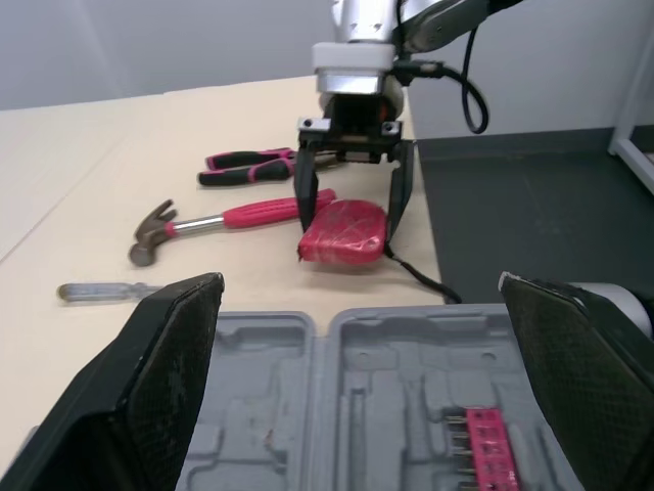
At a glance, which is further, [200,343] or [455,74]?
[455,74]

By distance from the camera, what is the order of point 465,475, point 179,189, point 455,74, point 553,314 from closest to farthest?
point 553,314, point 465,475, point 455,74, point 179,189

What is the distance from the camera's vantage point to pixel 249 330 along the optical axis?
0.26 meters

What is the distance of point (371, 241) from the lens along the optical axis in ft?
0.90

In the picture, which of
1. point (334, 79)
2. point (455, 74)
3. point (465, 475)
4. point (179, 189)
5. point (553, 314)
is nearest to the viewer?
point (553, 314)

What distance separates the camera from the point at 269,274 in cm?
31.0

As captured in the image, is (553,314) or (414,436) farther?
(414,436)

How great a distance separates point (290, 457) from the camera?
0.636ft

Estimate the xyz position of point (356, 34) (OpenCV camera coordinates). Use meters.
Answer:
(0.020, -0.150, 0.282)

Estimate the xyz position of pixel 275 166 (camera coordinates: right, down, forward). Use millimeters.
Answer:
(-54, -80, 405)

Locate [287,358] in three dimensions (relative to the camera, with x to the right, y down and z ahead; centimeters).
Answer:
(-2.4, 6.8, 24.0)

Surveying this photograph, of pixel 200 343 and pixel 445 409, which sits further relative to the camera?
pixel 445 409

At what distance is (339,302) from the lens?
0.28 m

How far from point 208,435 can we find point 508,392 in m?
0.16

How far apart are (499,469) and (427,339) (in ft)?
0.26

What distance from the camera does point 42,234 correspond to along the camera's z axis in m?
0.40

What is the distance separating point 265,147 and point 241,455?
345 mm

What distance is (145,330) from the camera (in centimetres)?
6.7

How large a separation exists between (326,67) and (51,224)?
1.133ft

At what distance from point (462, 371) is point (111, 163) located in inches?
18.89

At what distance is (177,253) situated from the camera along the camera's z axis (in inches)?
13.54

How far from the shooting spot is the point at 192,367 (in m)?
0.08

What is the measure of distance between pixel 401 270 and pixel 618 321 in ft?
0.75
